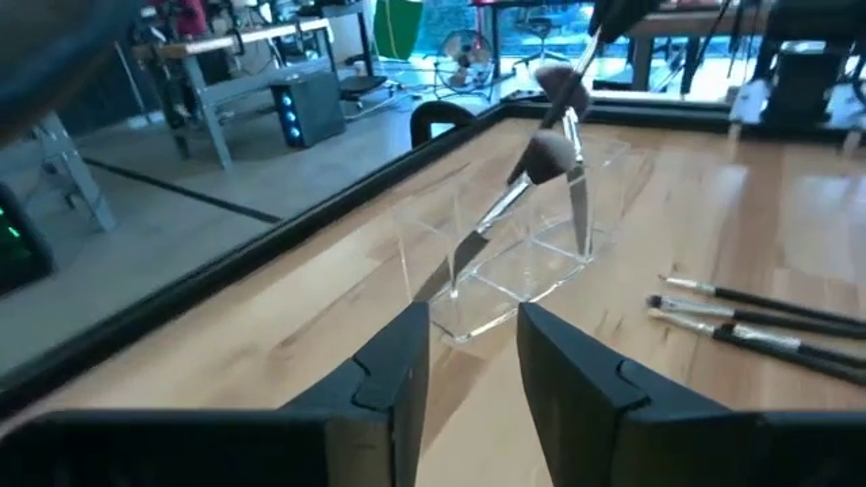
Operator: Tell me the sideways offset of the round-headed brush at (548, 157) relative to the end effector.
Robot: 5.4 cm right
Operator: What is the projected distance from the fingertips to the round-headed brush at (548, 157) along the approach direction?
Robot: 16.0 cm
